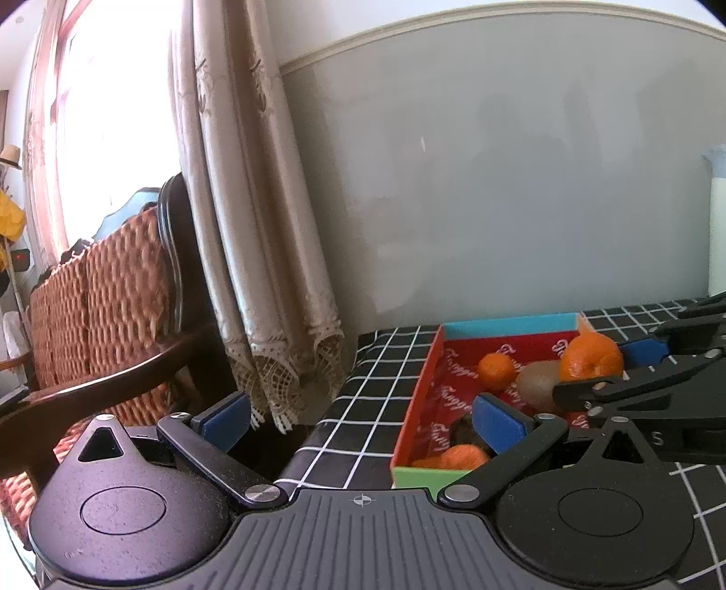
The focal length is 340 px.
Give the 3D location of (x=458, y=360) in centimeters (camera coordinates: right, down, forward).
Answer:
(11.3, 5.6, 38.7)

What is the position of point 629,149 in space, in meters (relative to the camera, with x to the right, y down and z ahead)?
(0.443, -0.273, 0.383)

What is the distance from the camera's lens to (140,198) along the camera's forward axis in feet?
2.208

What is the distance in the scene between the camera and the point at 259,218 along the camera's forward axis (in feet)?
1.790

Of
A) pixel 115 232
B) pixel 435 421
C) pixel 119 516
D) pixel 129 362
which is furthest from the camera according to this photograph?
pixel 115 232

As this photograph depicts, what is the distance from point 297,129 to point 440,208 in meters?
0.315

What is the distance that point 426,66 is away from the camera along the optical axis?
464 millimetres

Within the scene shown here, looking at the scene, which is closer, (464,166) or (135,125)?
(464,166)

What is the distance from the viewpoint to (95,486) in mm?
49

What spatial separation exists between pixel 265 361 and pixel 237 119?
421 mm

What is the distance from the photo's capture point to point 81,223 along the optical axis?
108.8 cm

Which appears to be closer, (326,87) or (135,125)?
(326,87)

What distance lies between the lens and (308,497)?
0.060 meters

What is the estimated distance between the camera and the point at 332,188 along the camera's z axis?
1.946 ft

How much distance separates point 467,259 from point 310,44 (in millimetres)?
533

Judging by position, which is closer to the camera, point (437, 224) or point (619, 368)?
point (619, 368)

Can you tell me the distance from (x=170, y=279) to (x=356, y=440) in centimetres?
51.8

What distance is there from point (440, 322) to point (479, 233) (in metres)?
0.173

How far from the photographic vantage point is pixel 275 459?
61.2 cm

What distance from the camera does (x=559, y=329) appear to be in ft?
1.123

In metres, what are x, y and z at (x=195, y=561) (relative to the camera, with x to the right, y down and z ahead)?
(-0.027, 0.040, 0.038)

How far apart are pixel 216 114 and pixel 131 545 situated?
22.95 inches

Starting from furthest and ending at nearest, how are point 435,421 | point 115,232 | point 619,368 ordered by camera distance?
point 115,232, point 435,421, point 619,368
